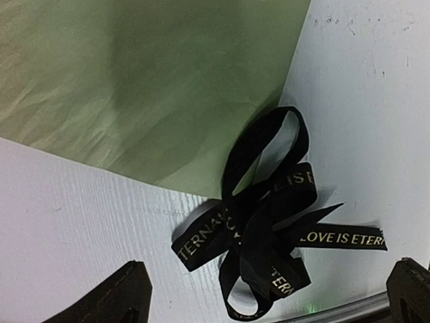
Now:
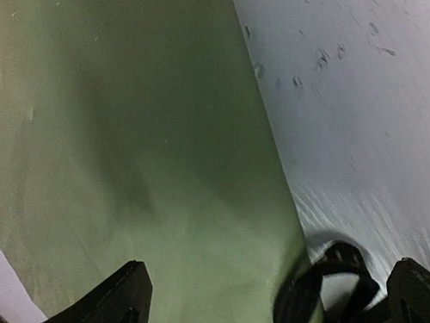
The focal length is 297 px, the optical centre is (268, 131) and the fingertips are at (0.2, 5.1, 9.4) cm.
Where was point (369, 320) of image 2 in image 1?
[300, 168]
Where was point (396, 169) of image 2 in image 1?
[335, 81]
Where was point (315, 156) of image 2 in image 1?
[306, 54]
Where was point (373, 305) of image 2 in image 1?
[303, 161]
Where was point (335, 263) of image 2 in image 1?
[294, 109]
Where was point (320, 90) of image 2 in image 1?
[322, 30]
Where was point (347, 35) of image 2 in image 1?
[341, 17]
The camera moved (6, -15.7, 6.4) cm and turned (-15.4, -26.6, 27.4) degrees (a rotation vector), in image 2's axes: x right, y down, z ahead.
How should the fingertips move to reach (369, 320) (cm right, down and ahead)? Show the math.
Match in image 1: (300, 168)
Lens distortion: too large to triangulate
Estimated depth ≈ 12.2 cm
Right of the camera ≈ 5.0 cm
Down from the camera ≈ 9.5 cm
Offset = (right, down, depth) - fingertips = (5.0, 9.5, 12.2) - (0.2, 5.1, 9.4) = (4.8, 4.4, 2.8) cm
Between the fingers? no
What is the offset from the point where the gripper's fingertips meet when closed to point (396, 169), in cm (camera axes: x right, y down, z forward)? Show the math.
Match in image 1: (335, 81)
Lens distortion: significant, but it mostly cancels in the depth
Without the rotation = (335, 81) rotated by (15.4, 26.6, -27.4) degrees = (454, -106)
Disparity in y = -106 - 169 = -275 px
Pixels from centre = -106 - 131 = -237 px
Depth = (focal length × move down - pixels from centre × move ahead) / disparity = (297 × (-15.7) - (-237) × 6.4) / (-275) = (-4662.9 - (-1516.8)) / (-275) = -3146.1 / (-275) = 11.4 cm
Right of the camera ≈ 5.2 cm
Down from the camera ≈ 1.6 cm
Offset = (right, down, depth) - fingertips = (5.2, 1.6, 11.4) - (0.2, 5.1, 9.4) = (5.0, -3.5, 2.0) cm
Between the fingers? no
